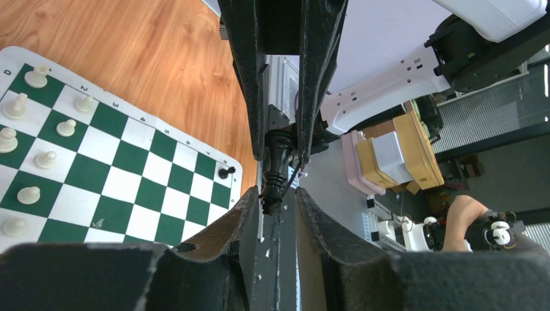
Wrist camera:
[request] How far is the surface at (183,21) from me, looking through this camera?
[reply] 50.7 cm
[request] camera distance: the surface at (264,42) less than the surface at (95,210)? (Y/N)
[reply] Y
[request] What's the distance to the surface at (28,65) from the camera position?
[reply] 29.5 cm
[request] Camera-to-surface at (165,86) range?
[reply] 43.0 cm
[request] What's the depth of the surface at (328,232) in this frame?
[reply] 8.6 cm
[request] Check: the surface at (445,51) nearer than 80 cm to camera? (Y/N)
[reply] Y
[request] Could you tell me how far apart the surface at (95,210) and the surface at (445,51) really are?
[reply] 48.6 cm
